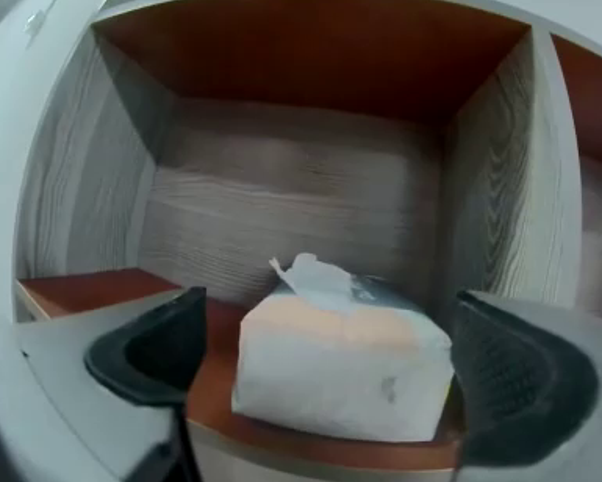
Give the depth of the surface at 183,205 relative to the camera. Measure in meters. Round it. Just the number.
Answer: 0.23
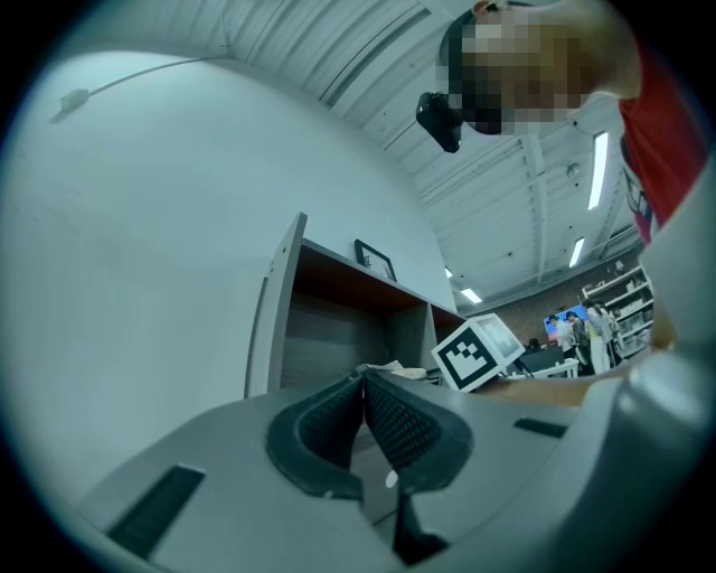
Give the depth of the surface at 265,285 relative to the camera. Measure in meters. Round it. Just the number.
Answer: 0.27
